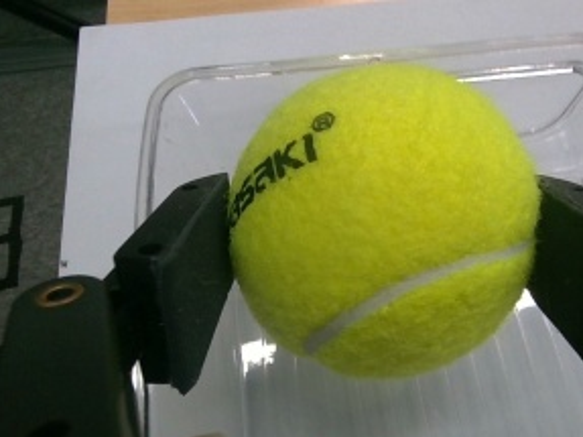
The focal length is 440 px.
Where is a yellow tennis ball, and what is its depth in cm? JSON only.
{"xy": [380, 214], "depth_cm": 6.3}
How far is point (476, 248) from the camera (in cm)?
6.7
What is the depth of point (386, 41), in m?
0.215
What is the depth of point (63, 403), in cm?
5.2
